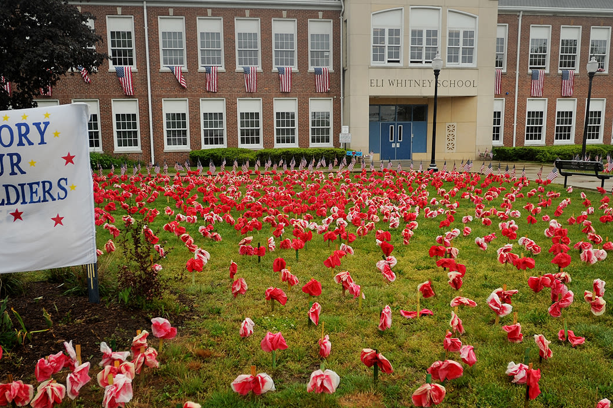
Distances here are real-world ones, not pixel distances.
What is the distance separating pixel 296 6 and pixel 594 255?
2562 cm

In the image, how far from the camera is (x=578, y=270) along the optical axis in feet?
20.3

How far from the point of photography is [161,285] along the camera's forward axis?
4939 mm

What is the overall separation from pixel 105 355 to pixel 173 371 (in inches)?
24.8

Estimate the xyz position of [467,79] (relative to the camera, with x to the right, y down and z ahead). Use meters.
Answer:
(9.02, -6.91, 29.56)

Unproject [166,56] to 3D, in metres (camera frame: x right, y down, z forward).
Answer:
(-7.50, -7.78, 27.29)

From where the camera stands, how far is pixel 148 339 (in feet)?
13.3

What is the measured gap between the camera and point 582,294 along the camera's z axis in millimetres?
5338

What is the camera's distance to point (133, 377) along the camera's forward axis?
3.15m

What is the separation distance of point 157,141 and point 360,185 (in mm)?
17655

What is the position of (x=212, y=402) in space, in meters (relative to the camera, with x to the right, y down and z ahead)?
(-0.60, 1.26, 3.09)

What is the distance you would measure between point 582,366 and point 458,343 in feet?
3.39

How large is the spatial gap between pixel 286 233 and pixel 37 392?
5805mm

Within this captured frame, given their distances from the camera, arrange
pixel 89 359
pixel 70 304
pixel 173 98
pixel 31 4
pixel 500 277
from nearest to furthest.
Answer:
pixel 89 359 → pixel 70 304 → pixel 500 277 → pixel 31 4 → pixel 173 98

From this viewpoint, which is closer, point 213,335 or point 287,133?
point 213,335

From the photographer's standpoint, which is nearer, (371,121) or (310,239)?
(310,239)

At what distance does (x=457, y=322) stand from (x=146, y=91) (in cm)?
2620

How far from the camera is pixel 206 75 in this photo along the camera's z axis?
90.1ft

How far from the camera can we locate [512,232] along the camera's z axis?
6269mm

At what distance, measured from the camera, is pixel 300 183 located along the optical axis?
41.3 feet

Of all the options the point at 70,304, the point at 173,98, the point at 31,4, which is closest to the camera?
the point at 70,304

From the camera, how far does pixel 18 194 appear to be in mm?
4192

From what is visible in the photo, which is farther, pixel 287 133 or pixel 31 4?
pixel 287 133
